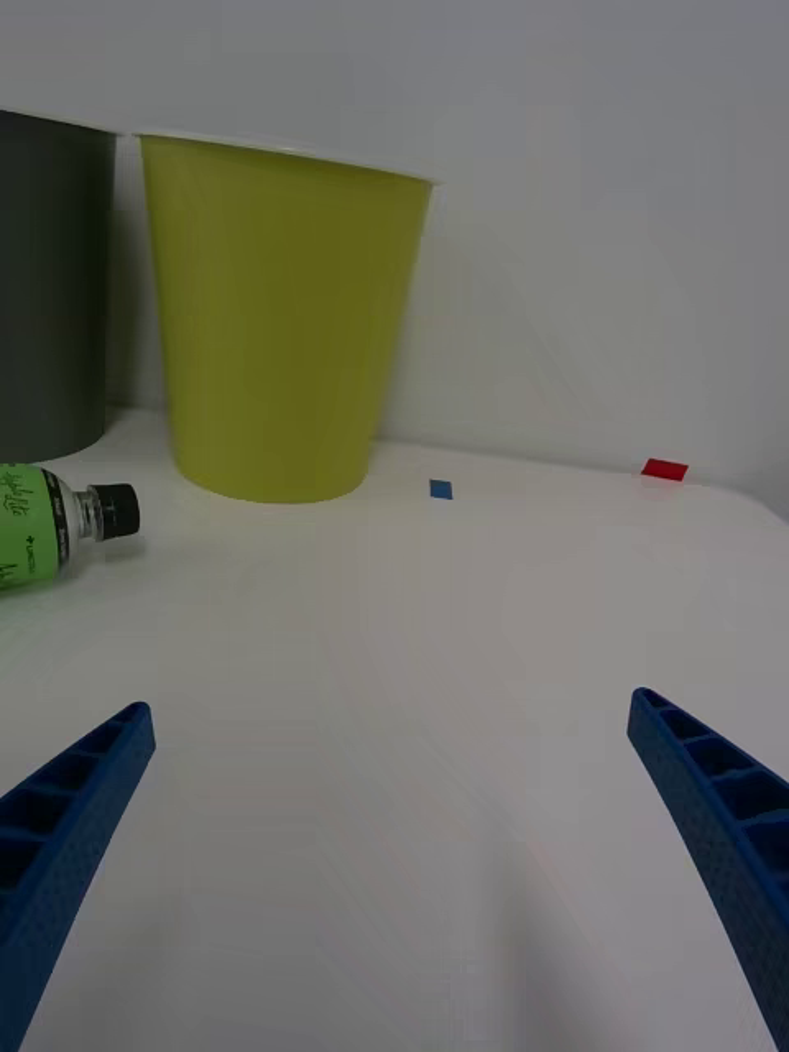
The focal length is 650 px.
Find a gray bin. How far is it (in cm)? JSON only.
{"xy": [50, 296], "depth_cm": 43.7}
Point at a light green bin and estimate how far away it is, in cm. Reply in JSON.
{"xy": [278, 313], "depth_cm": 40.6}
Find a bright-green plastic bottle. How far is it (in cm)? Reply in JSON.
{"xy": [50, 521], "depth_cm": 32.5}
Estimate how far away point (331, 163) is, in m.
0.358
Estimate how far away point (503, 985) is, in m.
0.203
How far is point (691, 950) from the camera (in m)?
0.222
